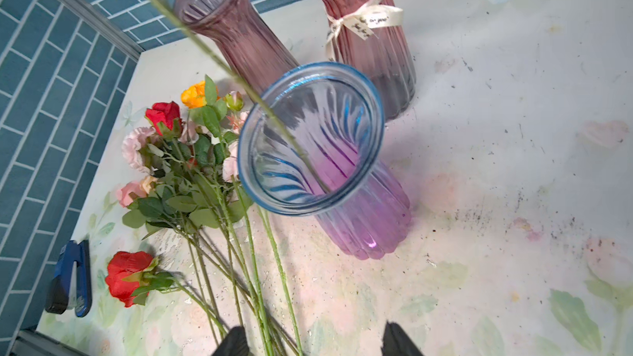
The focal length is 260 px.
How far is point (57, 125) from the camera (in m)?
0.642
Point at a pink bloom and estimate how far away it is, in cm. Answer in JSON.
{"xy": [136, 138], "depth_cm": 44.7}
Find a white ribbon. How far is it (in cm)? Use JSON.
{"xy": [373, 15], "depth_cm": 23.3}
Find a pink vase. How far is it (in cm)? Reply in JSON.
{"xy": [252, 39], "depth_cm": 31.8}
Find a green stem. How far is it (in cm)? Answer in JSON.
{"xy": [275, 251], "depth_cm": 37.3}
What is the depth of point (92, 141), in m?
0.708
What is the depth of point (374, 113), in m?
0.156
